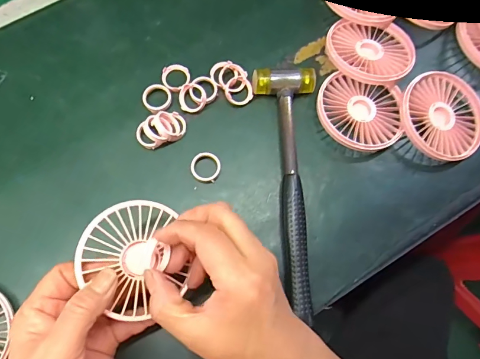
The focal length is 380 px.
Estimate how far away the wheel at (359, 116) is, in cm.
37.3
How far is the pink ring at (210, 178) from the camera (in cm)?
36.1
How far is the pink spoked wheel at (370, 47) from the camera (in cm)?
38.6
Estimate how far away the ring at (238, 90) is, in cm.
38.1
